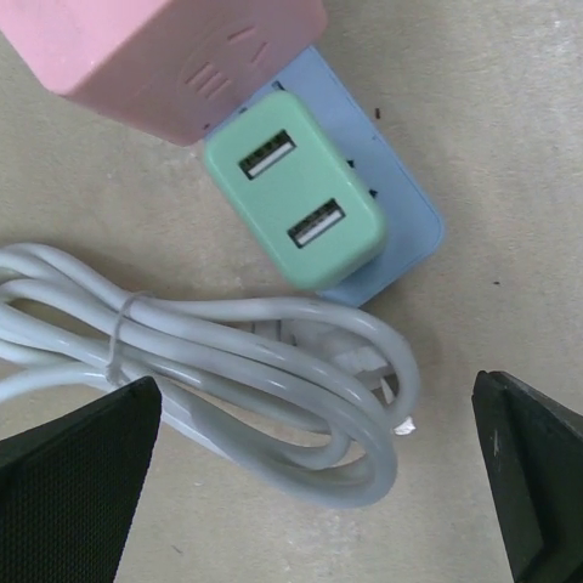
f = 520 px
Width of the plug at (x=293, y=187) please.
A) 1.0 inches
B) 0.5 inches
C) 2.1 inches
A) 1.0 inches

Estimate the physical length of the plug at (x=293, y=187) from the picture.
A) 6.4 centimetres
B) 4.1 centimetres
B) 4.1 centimetres

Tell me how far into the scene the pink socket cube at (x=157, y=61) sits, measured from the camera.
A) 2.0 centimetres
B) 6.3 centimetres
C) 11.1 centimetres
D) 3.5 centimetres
C) 11.1 centimetres

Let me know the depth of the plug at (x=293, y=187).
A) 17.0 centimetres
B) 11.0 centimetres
B) 11.0 centimetres

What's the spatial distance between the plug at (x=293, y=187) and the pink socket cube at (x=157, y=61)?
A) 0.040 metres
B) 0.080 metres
A) 0.040 metres

